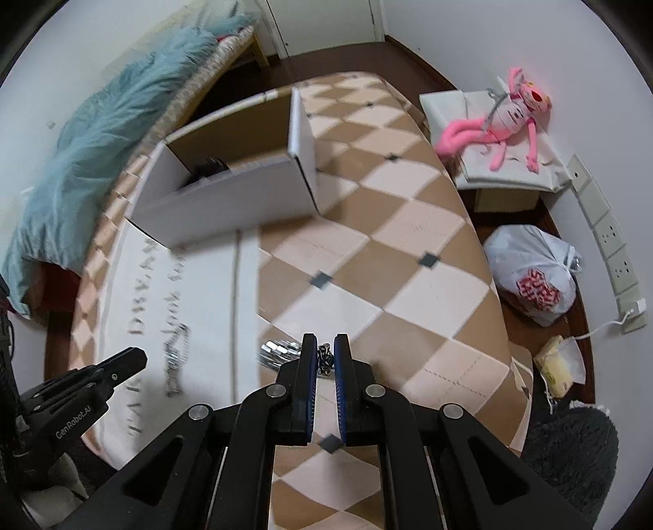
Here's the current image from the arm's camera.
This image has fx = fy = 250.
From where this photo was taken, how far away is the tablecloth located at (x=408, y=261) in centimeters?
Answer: 17.9
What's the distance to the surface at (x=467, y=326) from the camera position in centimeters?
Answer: 14.4
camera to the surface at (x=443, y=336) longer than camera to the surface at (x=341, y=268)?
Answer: No.
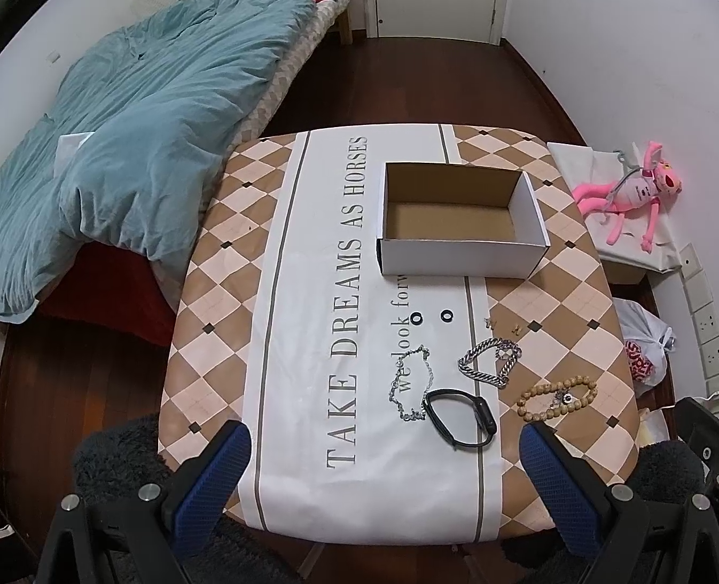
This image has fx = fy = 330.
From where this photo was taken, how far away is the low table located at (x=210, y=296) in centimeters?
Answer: 38.6
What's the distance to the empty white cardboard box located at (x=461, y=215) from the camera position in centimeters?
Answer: 40.5
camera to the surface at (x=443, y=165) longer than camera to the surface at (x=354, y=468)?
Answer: Yes.
